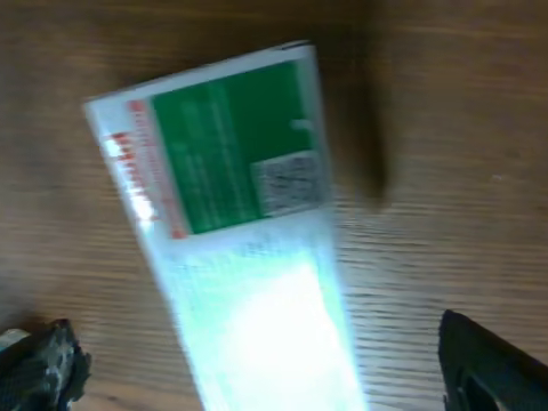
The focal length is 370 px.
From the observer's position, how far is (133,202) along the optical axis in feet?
0.290

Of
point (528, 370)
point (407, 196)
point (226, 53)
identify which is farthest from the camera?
point (407, 196)

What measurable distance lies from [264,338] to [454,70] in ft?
0.317

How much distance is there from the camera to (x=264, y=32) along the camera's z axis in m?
0.104

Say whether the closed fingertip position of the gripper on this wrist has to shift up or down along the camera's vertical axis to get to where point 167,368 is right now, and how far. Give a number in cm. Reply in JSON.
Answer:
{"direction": "down", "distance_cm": 3.0}

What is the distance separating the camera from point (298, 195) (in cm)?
9.1

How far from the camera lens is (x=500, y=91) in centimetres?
11.7

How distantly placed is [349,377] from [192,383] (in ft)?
0.220

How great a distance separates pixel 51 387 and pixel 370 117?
11.2 centimetres

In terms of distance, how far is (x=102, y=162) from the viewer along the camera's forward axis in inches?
4.46

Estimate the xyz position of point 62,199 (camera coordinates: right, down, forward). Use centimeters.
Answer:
(-7.0, -0.2, 11.6)

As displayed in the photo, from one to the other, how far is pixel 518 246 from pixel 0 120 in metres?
0.177

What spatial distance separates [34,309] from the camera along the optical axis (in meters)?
0.130

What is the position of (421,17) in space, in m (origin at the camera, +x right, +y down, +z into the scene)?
(0.041, -0.053, 0.107)

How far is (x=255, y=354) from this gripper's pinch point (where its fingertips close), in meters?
0.018

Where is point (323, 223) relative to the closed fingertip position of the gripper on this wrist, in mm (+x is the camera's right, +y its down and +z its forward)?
(21, -30, 0)

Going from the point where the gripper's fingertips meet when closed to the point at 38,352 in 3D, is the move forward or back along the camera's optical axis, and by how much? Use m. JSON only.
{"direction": "back", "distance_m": 0.019}

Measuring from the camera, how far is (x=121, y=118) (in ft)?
0.265

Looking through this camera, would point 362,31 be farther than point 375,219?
No

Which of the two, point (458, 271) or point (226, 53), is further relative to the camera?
point (458, 271)

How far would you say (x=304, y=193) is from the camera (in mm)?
91

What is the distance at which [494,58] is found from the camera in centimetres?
11.3

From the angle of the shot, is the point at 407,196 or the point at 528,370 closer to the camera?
the point at 528,370

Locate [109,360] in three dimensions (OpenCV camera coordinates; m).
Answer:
(-0.065, 0.061, 0.141)

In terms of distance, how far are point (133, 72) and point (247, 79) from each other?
0.045m

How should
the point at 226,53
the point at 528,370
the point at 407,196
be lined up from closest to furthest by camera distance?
the point at 528,370, the point at 226,53, the point at 407,196
